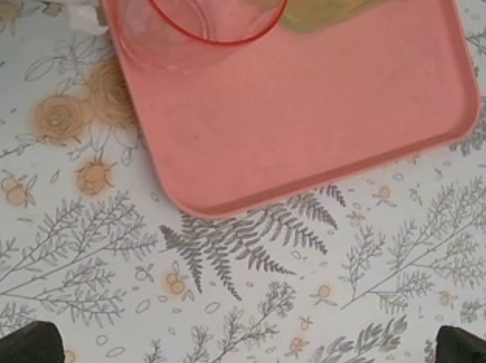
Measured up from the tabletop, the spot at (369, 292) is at 0.000 metres.
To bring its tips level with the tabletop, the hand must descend 0.231 metres.
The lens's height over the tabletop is 0.368 metres.
